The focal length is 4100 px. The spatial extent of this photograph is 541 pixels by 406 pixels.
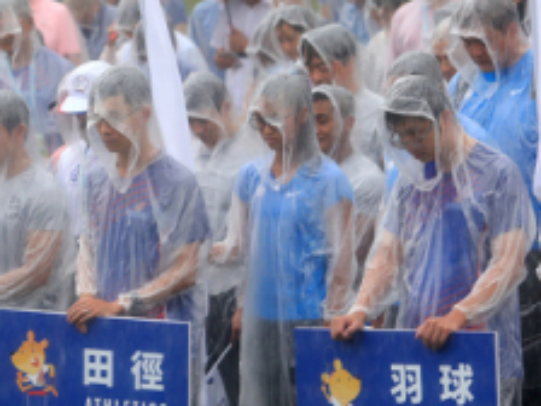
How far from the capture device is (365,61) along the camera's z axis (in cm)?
2393

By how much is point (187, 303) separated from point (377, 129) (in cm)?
293

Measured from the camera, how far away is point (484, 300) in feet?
42.6

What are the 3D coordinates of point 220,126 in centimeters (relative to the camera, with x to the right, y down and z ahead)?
(-21, -32, 1705)

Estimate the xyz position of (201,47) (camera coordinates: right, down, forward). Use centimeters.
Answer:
(-42, -96, 2517)

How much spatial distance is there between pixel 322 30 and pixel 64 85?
115cm

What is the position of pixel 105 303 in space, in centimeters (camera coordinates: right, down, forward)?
(-58, 35, 1427)

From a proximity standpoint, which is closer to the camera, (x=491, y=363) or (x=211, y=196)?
(x=491, y=363)

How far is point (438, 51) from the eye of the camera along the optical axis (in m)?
18.4

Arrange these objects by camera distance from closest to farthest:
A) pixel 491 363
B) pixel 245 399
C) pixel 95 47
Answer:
pixel 491 363 < pixel 245 399 < pixel 95 47

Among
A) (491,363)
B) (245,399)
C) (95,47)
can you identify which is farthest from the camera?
(95,47)

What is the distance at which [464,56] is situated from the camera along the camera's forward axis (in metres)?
15.9

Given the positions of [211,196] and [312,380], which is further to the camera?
[211,196]

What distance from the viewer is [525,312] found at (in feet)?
48.1

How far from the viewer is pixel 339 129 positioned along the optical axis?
15589mm

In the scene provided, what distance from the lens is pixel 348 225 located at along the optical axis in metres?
15.0

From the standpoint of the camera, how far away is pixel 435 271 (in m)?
13.4

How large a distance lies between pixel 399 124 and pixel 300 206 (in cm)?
171

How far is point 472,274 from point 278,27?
6.53 meters

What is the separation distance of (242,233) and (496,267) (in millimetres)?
2408

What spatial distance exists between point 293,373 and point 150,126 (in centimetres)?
116

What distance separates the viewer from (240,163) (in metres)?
17.1
